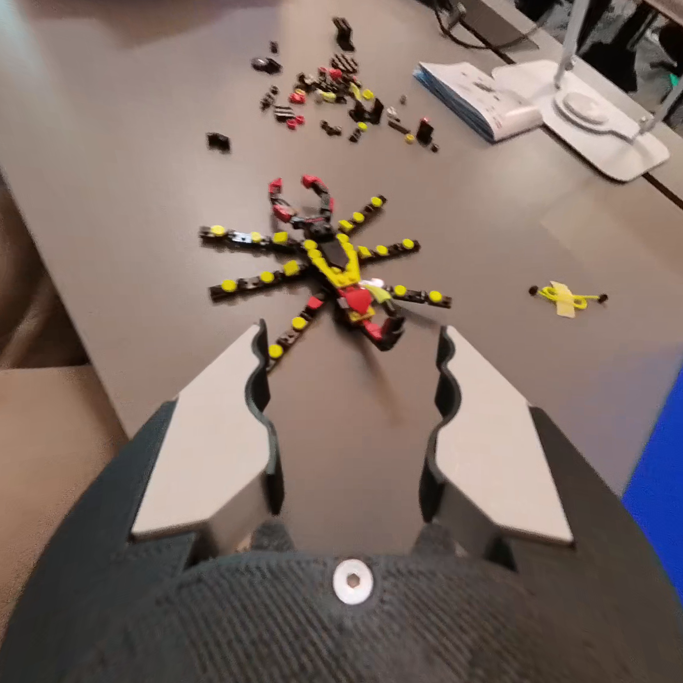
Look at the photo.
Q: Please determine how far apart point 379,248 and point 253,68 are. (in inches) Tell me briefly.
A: roughly 9.6 inches
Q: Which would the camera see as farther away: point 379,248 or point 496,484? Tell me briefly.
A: Point 379,248.
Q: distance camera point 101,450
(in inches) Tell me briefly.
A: Somewhere near 6.8 inches.
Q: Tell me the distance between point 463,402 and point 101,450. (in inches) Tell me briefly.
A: Around 7.2 inches.
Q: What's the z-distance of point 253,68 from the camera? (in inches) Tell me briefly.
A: Maybe 13.3 inches.
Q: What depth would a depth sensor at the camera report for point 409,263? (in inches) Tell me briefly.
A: It's about 10.2 inches away.
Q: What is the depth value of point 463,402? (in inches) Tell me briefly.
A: 3.5 inches or so.
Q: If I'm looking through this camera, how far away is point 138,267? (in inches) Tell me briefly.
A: About 8.4 inches.
